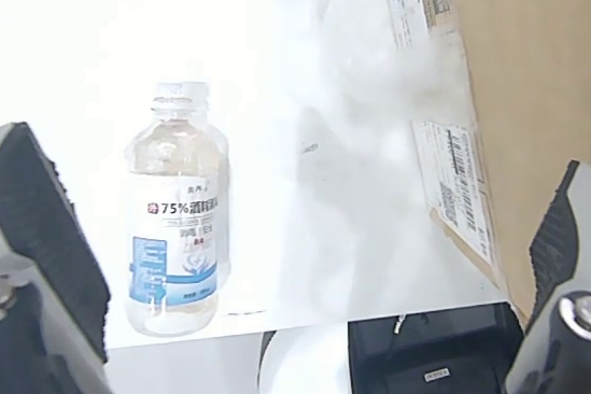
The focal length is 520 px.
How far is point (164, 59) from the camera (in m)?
0.393
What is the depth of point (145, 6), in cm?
38.7
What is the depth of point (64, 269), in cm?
10.0
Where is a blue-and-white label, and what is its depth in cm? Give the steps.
Location: (179, 213)
Edge pixels: (172, 305), (174, 177)
Apparent size = √((174 - 172)² + (305 - 177)²) = 128 px
True size ≈ 9.0 cm
Depth = focal length · true size / apparent size = 520 · 9.0 / 128 = 36.6 cm
